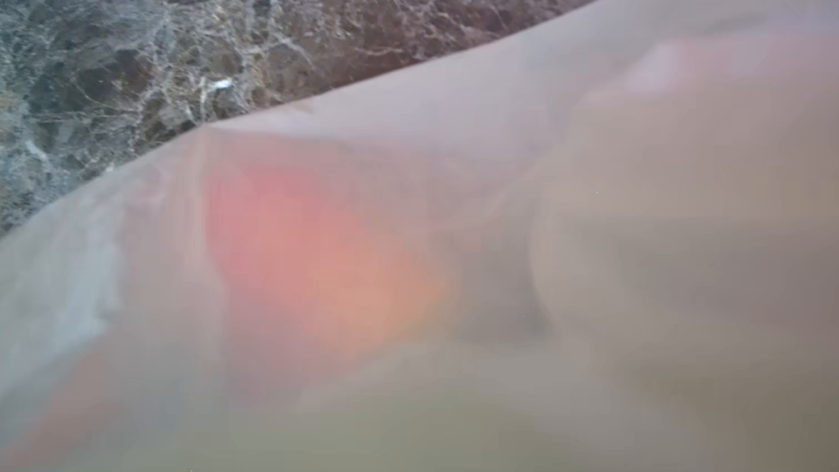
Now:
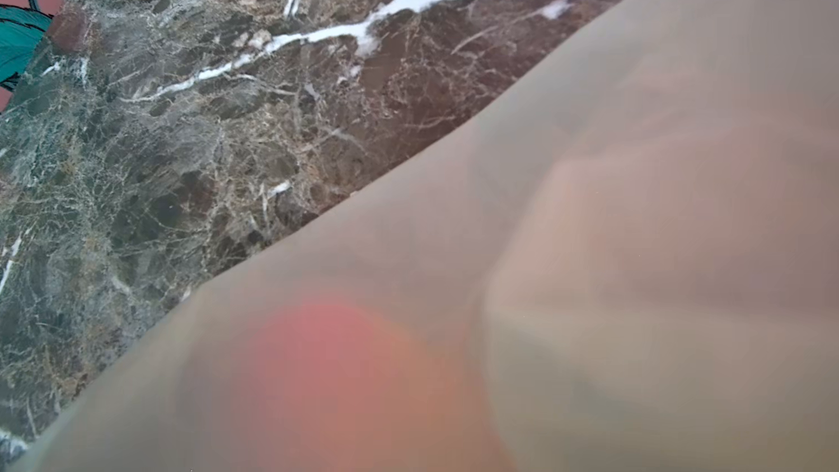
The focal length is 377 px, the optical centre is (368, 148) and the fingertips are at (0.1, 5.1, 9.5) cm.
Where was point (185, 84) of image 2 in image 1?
out of view
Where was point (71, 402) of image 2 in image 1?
out of view
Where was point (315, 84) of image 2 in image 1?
out of view
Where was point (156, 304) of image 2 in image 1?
[75, 174]
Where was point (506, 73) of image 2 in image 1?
[456, 20]
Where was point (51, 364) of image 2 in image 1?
out of view
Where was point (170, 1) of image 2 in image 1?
out of view
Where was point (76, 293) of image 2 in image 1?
out of view
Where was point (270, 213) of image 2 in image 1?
[207, 106]
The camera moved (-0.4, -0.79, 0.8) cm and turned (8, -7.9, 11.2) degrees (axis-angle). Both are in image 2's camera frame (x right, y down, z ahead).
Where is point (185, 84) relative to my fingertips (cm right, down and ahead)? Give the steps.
In image 1: out of view, so can't triangulate
Depth ≈ 21.8 cm
Right of the camera ≈ -10.6 cm
Down from the camera ≈ -3.5 cm
From the fingertips = (right, down, depth) − fingertips = (-10.6, -3.5, 21.8) − (0.1, 5.1, 9.5) = (-10.7, -8.6, 12.3) cm
Would the fingertips close on that exact spot? no
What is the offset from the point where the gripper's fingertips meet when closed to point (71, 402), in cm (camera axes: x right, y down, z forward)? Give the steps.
In image 1: out of view, so can't triangulate
Depth ≈ 16.8 cm
Right of the camera ≈ -13.3 cm
Down from the camera ≈ 10.6 cm
From the fingertips = (right, down, depth) − fingertips = (-13.3, 10.6, 16.8) − (0.1, 5.1, 9.5) = (-13.4, 5.5, 7.3) cm
Would the fingertips close on that exact spot? no
